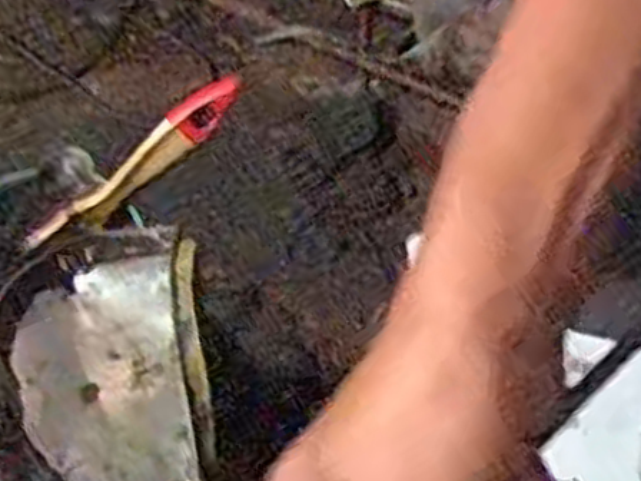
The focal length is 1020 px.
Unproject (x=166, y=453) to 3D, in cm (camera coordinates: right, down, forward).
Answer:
(-6.8, 9.4, 45.3)

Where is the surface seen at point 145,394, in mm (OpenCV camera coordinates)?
(-79, 70, 463)

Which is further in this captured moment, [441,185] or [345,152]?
[345,152]

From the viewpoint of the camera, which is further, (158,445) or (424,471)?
(158,445)

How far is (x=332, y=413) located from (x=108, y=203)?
258 mm

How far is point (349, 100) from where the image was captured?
142.4 cm

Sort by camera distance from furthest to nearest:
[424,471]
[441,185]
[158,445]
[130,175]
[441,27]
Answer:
[441,27], [130,175], [158,445], [441,185], [424,471]

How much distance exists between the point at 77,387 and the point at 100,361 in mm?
16

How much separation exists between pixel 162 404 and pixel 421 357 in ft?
0.674

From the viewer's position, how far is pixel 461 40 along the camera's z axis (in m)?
1.348

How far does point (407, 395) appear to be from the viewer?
0.285m

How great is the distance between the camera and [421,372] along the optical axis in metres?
0.285

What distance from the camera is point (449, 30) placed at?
133.6 centimetres

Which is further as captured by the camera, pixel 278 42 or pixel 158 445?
pixel 278 42

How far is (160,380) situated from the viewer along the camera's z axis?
1.532 feet

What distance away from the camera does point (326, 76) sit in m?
1.464

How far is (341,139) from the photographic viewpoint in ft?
4.603

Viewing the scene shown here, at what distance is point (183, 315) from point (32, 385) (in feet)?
0.254

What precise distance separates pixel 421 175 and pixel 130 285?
37.76 inches

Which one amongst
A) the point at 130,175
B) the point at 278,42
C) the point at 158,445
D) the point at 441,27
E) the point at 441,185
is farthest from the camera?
the point at 278,42

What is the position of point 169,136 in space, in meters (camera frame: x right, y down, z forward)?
(-0.076, -0.052, 0.511)

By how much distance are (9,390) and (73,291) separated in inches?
2.24

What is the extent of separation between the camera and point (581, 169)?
303 mm
